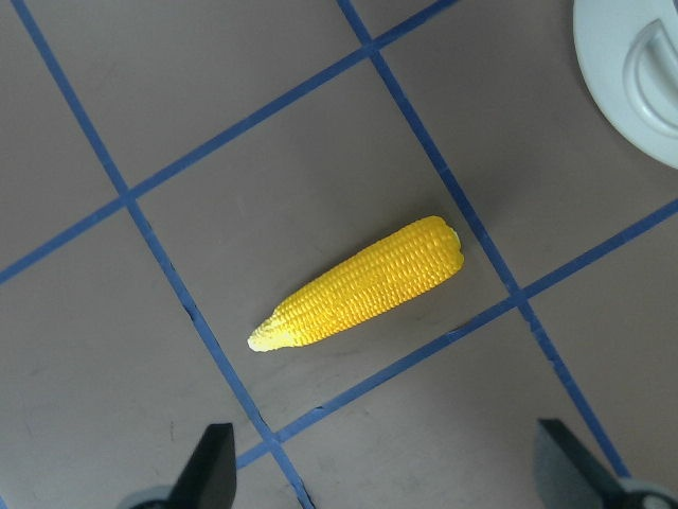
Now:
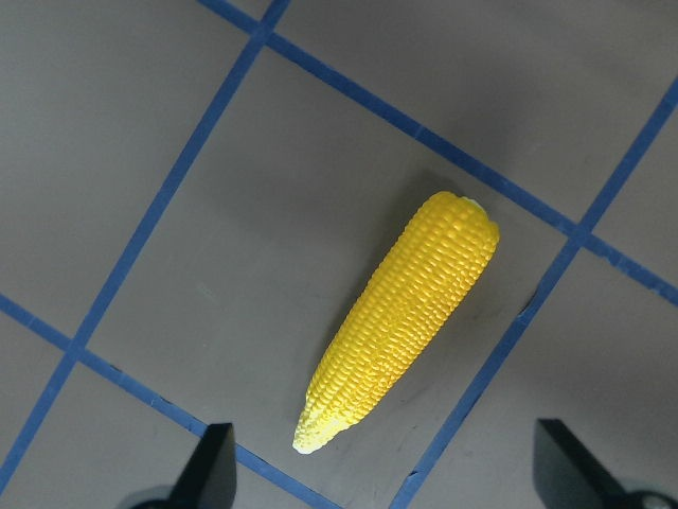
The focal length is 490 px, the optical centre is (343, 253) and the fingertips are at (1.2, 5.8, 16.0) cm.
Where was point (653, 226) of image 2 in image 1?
[571, 317]
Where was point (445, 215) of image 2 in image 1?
[431, 231]
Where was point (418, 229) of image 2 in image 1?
[409, 232]
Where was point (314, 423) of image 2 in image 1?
[271, 330]
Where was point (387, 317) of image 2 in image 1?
[358, 279]
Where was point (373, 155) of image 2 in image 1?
[404, 170]
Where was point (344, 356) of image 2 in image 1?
[316, 293]
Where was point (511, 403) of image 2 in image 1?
[412, 392]
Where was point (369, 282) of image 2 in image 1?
[357, 253]
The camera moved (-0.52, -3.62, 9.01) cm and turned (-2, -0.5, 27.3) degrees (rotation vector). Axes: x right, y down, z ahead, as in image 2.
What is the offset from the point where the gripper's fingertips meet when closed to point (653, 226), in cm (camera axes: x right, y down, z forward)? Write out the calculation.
Same point in image 1: (571, 317)
Lens distortion: small
Corrected for the turn = (571, 317) rotated by (2, 0.5, -27.3) degrees = (576, 188)
Shift in x = 576 - 653 = -77 px
Pixels from centre = 576 - 343 = 233 px
Depth = (focal length × move right - pixels from centre × move ahead) / shift = (490 × (-0.52) - 233 × 9.01) / (-77) = (-254.8 - 2099.33) / (-77) = -2354.13 / (-77) = 30.6 cm
Right of the camera = (x - centre x) × depth / focal length = (653 - 343) × 30.6 / 490 = 19.4 cm
Down from the camera = (y - centre y) × depth / focal length = (226 - 253) × 30.6 / 490 = -1.7 cm
Offset = (right, down, depth) - fingertips = (19.4, -1.7, 30.6) - (1.2, 5.8, 16.0) = (18.2, -7.5, 14.6) cm
If I closed now, would that point be between the fingertips? no
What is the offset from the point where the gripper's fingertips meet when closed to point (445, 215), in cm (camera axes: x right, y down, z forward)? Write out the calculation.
Same point in image 1: (431, 231)
Lens distortion: small
Corrected for the turn = (431, 231) rotated by (2, 0.5, -27.3) degrees = (412, 175)
Shift in y = 175 - 215 = -40 px
Pixels from centre = 175 - 253 = -78 px
Depth = (focal length × move down - pixels from centre × move ahead) / shift = (490 × (-3.62) - (-78) × 9.01) / (-40) = (-1773.8 - (-702.78)) / (-40) = -1071.02 / (-40) = 26.8 cm
Right of the camera = (x - centre x) × depth / focal length = (445 - 343) × 26.8 / 490 = 5.6 cm
Down from the camera = (y - centre y) × depth / focal length = (215 - 253) × 26.8 / 490 = -2.1 cm
Offset = (right, down, depth) - fingertips = (5.6, -2.1, 26.8) - (1.2, 5.8, 16.0) = (4.4, -7.9, 10.8) cm
If I closed now, would that point be between the fingertips? no
